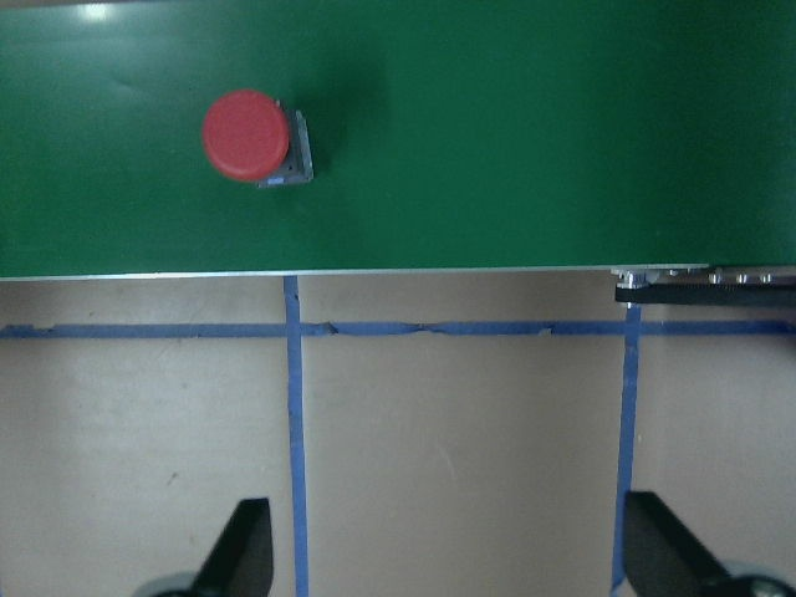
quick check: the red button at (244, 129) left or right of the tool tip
left
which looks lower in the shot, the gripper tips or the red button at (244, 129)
the gripper tips
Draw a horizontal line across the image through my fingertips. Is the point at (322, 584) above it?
no
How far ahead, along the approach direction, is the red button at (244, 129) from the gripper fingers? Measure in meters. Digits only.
0.111
